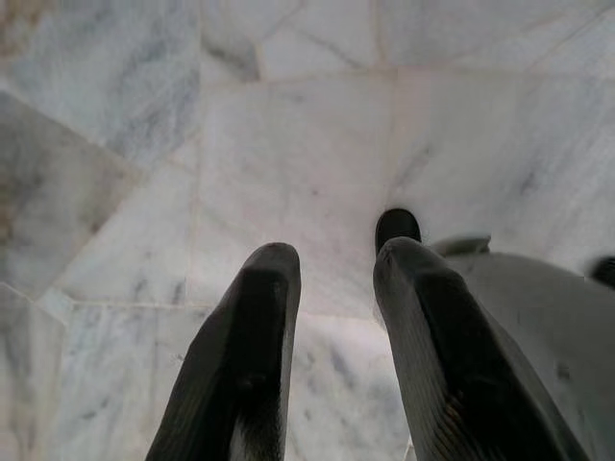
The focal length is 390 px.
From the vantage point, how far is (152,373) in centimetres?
73.6

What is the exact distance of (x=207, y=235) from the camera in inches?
27.50

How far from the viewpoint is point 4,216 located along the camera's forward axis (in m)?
0.77

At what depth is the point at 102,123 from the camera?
713mm

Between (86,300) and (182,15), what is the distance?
556 mm

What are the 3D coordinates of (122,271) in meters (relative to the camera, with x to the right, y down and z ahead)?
(-0.354, 0.071, 0.728)

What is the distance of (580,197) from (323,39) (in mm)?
490

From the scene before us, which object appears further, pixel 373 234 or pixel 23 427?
pixel 23 427

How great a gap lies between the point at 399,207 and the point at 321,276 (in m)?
0.18

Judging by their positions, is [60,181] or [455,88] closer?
[455,88]

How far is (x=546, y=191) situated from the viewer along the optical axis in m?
0.62

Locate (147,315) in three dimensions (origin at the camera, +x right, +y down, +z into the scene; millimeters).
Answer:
(-306, 154, 727)

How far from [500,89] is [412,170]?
187 millimetres

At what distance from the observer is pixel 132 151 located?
708 mm

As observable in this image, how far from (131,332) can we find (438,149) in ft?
2.12

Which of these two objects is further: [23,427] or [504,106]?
[23,427]

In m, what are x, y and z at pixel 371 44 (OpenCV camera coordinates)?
(0.100, -0.313, 0.637)

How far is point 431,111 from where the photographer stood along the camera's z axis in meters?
0.63

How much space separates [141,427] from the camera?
0.75m

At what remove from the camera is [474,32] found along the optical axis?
616mm

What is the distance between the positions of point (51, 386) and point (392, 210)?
0.75 metres
